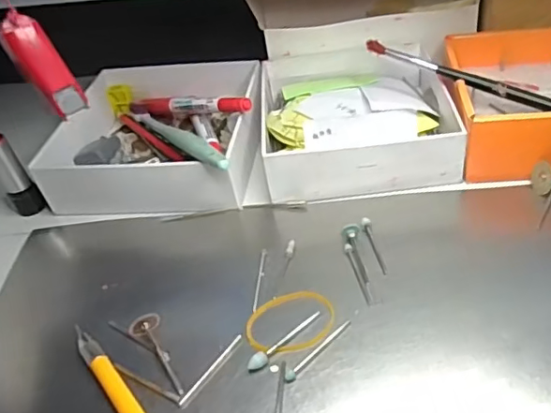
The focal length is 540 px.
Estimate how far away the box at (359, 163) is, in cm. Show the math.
Edge pixels: (261, 127), (464, 127)
Real span across the line of sight ~ 14.9 cm
Apparent span = 464 - 261 = 203 px
Distance from the camera = focal length * real span / apparent span = 540 * 14.9 / 203 = 39.6 cm
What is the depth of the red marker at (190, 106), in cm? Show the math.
Edge pixels: (129, 108), (252, 105)
Real span across the line of sight ~ 9.2 cm
Apparent span = sqrt((252 - 129)**2 + (108 - 105)**2) = 123 px
Distance from the camera = focal length * real span / apparent span = 540 * 9.2 / 123 = 40.4 cm
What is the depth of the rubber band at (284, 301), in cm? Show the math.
Edge pixels: (245, 335), (335, 311)
Real span across the line of sight ~ 4.9 cm
Apparent span = sqrt((335 - 245)**2 + (335 - 311)**2) = 93 px
Distance from the camera = focal length * real span / apparent span = 540 * 4.9 / 93 = 28.5 cm
